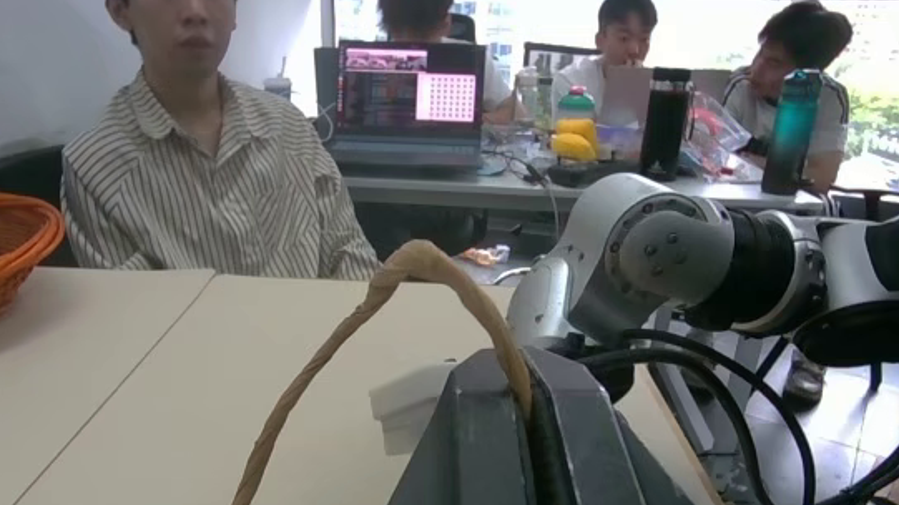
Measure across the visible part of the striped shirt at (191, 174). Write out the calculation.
Actual size ≈ 41.5 cm
Endpoints: (63, 168), (342, 182)
Apparent size = √((342 − 63)² + (182 − 168)²) = 279 px
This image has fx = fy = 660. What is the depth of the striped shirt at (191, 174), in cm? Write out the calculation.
Distance = focal length × actual size / apparent size = 660 × 41.5 / 279 = 98.2 cm
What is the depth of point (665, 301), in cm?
33.7
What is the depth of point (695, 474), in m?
0.411
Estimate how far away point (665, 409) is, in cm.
48.6
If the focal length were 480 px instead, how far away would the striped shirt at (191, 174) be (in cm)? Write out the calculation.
Distance = focal length × actual size / apparent size = 480 × 41.5 / 279 = 71.4 cm
